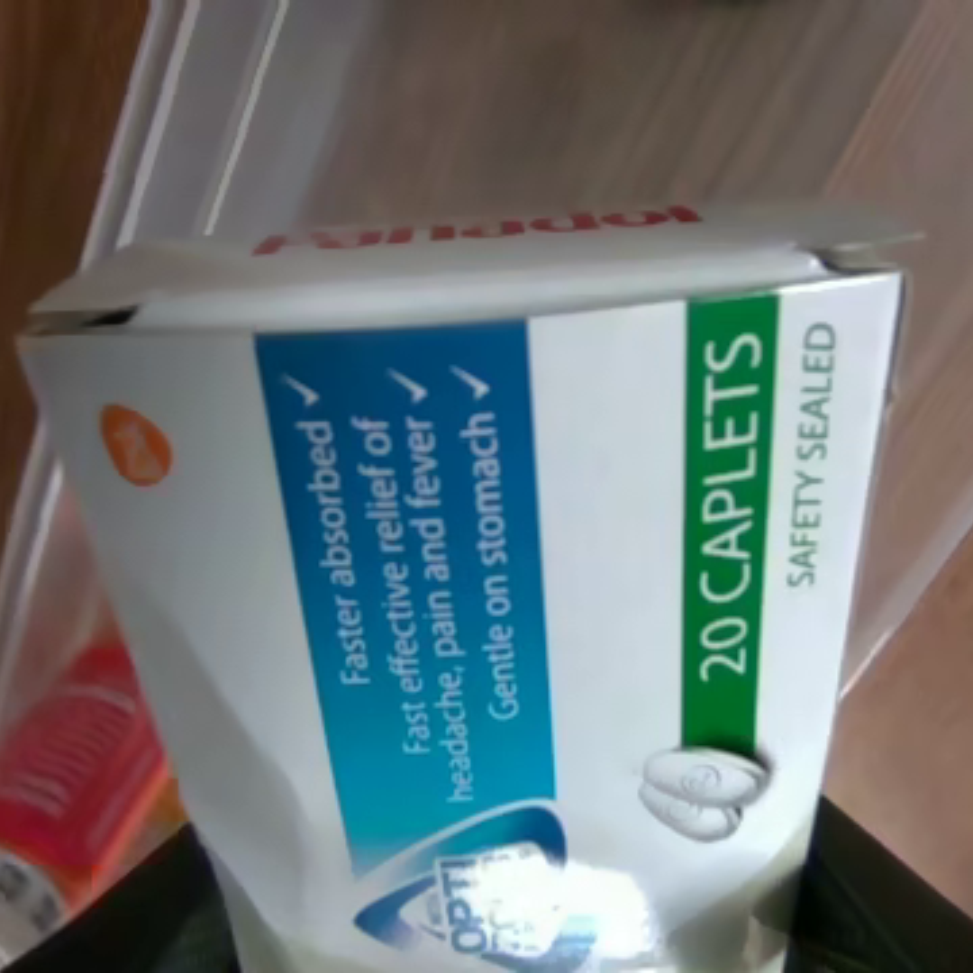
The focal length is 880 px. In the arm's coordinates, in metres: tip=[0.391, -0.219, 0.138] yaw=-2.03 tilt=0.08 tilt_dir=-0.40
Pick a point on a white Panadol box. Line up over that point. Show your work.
White Panadol box: at (466, 450)
Where the gripper would land: (528, 410)
Error right in the image ≈ -0.003 m
Error up in the image ≈ 0.050 m, ignoring height (the point only appears below the landing spot because of the viewpoint)
Image right, in the arm's axes = (cos(yaw), sin(yaw)) = (cos(-2.03), sin(-2.03)) = (-0.443, -0.896)
Image up, in the arm's axes = (-sin(yaw), cos(yaw)) = (0.896, -0.443)
Move = error right × image right + error up × image up = -0.003 × (-0.443, -0.896) + 0.050 × (0.896, -0.443) = (0.046, -0.019) m
New position = tip + move = (0.391, -0.219) + (0.046, -0.019) = (0.437, -0.238) m
Distance to move = √(0.046² + (-0.019)²) = 0.050 m
Already lined up (within 0.02 m)? 0.050 ≥ 0.02, so no
